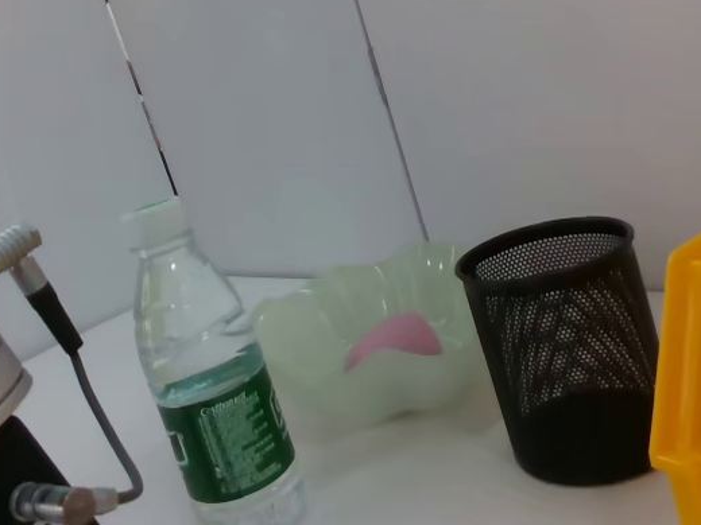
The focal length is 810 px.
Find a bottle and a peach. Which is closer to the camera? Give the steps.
Bottle: pixel (206, 384), depth ≈ 39.7 cm
Peach: pixel (395, 338), depth ≈ 49.7 cm
Compare the depths: 39.7 < 49.7
Closer: bottle
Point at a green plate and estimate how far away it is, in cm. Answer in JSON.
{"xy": [298, 330], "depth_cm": 60.0}
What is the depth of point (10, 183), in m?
0.909
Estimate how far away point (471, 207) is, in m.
0.658
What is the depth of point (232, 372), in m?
0.401
